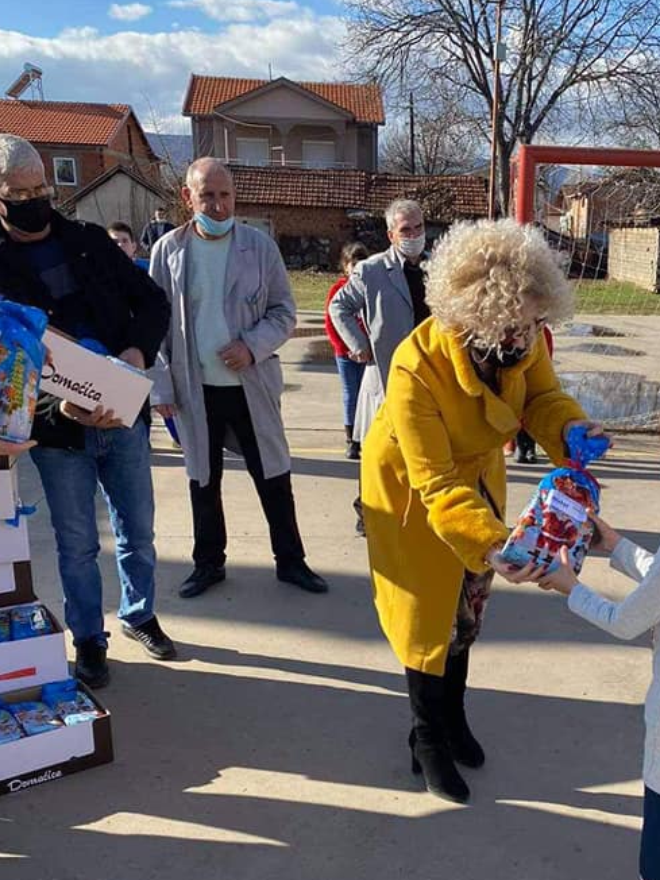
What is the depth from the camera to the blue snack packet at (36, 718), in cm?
321.7
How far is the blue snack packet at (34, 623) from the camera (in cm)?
336.9
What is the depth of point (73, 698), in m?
3.332
